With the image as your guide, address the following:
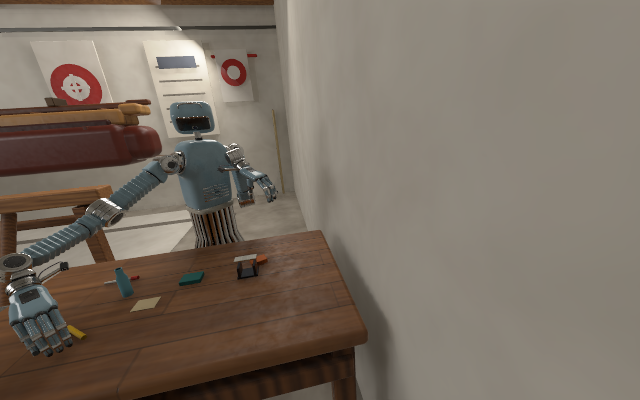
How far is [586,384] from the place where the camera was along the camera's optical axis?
0.217m

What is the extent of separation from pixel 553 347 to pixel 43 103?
6.296m

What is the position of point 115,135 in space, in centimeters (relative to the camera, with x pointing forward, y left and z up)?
(255.8, 230.3, 72.6)

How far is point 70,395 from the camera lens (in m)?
0.525

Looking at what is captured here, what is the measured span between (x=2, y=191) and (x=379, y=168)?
676.6 centimetres

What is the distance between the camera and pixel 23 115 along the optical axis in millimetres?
2428

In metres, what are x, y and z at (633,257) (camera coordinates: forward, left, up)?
(0.177, -0.244, -0.045)

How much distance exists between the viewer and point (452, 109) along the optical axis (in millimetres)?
335

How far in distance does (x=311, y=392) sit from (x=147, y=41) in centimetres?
524.2

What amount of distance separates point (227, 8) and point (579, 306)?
532.3 centimetres

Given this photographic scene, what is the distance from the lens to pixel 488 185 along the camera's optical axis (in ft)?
0.961

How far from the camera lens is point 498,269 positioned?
294 mm

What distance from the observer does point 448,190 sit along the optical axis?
365 millimetres

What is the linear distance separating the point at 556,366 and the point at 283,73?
4.288 meters

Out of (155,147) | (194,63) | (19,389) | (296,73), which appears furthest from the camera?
(194,63)

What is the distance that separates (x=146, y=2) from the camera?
11.568ft

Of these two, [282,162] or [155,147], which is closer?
[155,147]

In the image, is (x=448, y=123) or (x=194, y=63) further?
(x=194, y=63)

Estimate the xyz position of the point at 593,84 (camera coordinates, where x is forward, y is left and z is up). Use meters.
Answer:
(0.186, -0.224, 0.095)

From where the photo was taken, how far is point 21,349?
2.150 feet

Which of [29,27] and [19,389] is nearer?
[19,389]

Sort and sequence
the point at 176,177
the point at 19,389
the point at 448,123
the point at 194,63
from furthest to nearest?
1. the point at 176,177
2. the point at 194,63
3. the point at 19,389
4. the point at 448,123

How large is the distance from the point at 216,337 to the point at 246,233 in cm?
258.8
